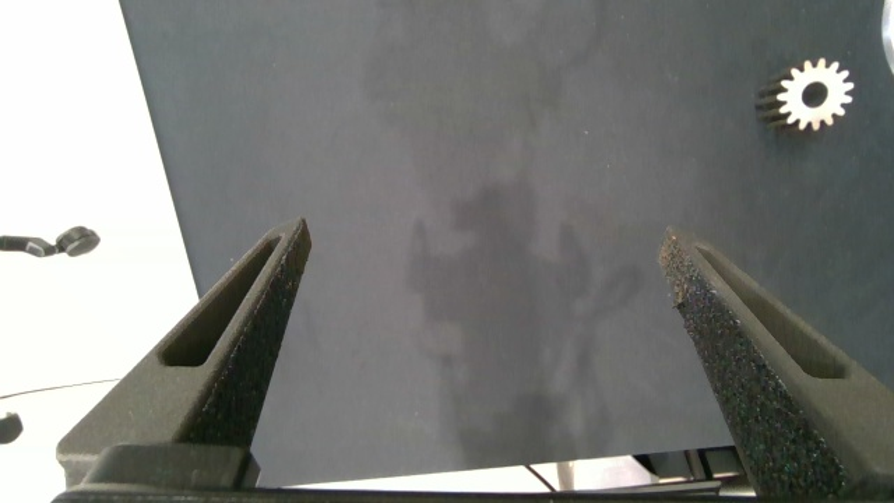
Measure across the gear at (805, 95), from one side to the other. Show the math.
Actual size: about 3.8 cm
Edges: (788, 72), (824, 122)
Size in the image = sqrt((824 - 788)^2 + (122 - 72)^2) = 62 px
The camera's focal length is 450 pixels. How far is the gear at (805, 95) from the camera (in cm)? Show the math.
Distance = focal length * actual size / size in the image = 450 * 3.8 / 62 = 27.6 cm
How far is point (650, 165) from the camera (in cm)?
31.6
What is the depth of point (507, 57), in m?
0.314
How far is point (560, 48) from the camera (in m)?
0.310
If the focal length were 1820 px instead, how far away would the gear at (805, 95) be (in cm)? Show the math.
Distance = focal length * actual size / size in the image = 1820 * 3.8 / 62 = 111.5 cm
